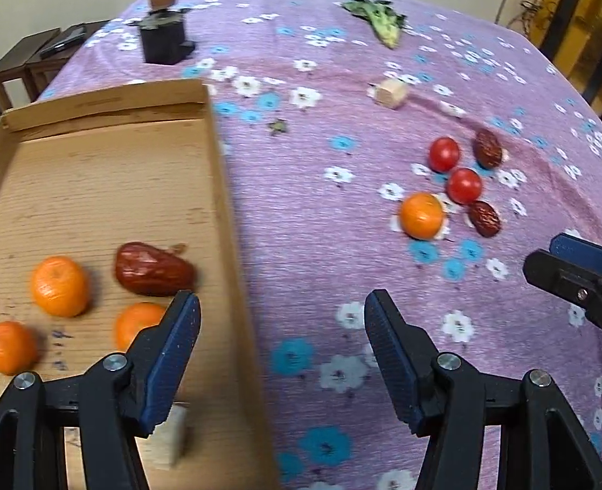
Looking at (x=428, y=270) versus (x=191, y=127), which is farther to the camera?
(x=191, y=127)

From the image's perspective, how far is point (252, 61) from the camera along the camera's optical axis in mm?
317

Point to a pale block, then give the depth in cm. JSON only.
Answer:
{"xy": [171, 436], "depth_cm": 12.0}

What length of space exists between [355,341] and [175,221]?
138 mm

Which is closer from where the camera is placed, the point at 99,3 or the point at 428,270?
the point at 428,270

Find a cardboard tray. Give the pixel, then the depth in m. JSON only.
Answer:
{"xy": [222, 201], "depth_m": 0.197}

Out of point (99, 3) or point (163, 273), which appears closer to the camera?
point (163, 273)

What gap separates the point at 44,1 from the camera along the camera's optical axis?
845 mm

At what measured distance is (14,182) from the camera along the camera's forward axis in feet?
0.658

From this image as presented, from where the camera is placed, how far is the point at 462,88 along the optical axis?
1.187 ft

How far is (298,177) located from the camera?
249mm

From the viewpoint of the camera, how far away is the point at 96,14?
3.229 feet

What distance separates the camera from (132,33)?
14.04 inches

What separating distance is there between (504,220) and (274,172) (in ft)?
0.664

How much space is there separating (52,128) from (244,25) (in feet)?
1.005

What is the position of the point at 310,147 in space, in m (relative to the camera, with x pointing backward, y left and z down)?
(-0.268, -0.008, -0.080)

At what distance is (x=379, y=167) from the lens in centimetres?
26.4

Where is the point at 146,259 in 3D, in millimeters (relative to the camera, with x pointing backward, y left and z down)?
(-165, 82, 9)

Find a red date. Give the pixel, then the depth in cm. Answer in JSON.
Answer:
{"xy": [152, 270], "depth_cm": 16.5}

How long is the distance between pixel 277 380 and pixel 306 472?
0.056 metres
